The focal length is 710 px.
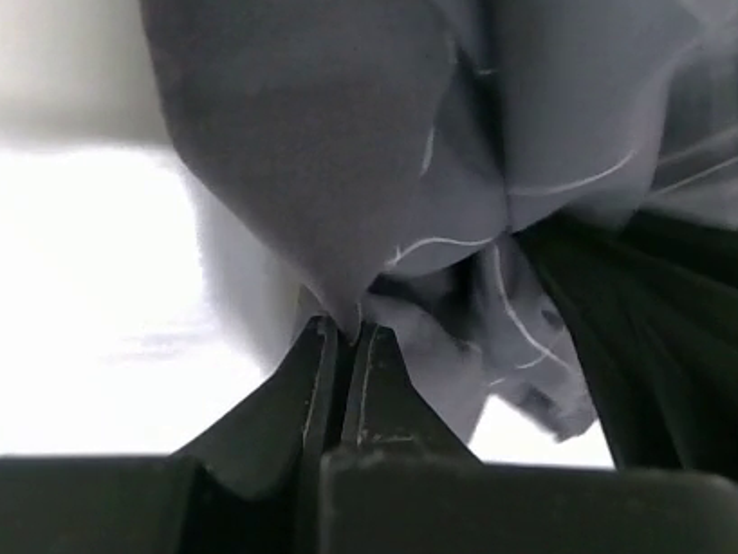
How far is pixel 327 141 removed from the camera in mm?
142

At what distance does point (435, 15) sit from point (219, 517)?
119mm

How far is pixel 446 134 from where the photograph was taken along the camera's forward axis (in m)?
0.156

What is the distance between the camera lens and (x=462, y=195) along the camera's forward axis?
16.2 cm

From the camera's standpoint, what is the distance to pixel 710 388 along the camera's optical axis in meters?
0.149

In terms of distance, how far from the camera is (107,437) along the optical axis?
19.2 centimetres

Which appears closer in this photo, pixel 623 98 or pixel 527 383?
pixel 623 98

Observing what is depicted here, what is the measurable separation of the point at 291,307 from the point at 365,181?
0.205 feet

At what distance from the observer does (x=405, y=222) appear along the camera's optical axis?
0.519ft

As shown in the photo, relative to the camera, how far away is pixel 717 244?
6.44 inches

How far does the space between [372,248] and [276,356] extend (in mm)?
69

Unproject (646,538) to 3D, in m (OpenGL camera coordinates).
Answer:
(0.013, -0.012, -0.033)

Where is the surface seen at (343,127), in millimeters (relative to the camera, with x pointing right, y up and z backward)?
(-5, 30, -142)

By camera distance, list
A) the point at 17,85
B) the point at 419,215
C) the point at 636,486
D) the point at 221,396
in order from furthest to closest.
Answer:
the point at 221,396
the point at 419,215
the point at 17,85
the point at 636,486

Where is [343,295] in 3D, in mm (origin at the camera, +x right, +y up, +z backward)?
(-5, -4, -144)

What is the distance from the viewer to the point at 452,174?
0.521 feet

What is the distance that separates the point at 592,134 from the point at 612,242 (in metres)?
0.042

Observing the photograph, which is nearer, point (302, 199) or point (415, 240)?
point (302, 199)

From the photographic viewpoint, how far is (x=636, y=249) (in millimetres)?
170

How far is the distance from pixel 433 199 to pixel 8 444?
0.120m

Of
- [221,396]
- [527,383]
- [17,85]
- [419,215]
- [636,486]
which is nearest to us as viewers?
[636,486]

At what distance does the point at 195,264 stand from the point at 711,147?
0.460 feet

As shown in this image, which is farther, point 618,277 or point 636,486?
point 618,277
